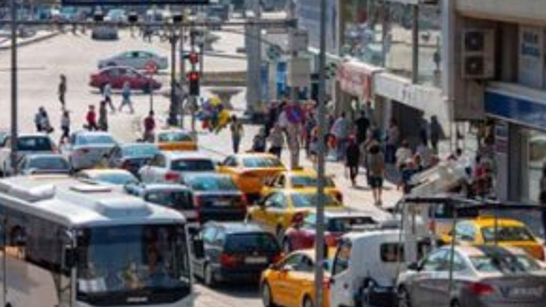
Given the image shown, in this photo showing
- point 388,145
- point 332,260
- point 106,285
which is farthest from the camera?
point 388,145

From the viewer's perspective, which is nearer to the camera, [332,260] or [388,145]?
[332,260]

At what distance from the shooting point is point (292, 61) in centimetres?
7188

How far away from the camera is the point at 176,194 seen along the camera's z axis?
172ft

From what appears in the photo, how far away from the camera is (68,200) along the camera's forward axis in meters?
36.0

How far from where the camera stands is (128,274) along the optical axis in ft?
114

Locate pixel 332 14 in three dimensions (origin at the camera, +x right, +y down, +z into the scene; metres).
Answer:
(2.01, -4.73, 79.24)

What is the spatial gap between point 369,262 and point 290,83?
35619mm

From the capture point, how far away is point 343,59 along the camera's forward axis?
7747cm

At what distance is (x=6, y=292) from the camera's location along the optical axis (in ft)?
126

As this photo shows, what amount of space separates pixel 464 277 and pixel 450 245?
1271 millimetres

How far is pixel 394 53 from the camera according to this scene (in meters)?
70.1

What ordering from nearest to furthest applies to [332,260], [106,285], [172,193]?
1. [106,285]
2. [332,260]
3. [172,193]

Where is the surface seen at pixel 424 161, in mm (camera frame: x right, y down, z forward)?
(4085, 206, 62914)

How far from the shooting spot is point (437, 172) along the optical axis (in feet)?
150

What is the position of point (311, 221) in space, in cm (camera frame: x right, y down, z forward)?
(81, 143, 4891)

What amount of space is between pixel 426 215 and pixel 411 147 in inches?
1320

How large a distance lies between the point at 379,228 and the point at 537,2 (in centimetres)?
1478

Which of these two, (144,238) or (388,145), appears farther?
(388,145)

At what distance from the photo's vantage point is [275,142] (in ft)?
232

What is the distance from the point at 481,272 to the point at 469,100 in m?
28.1

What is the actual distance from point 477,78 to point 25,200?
2621 centimetres

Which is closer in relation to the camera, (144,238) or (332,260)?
(144,238)
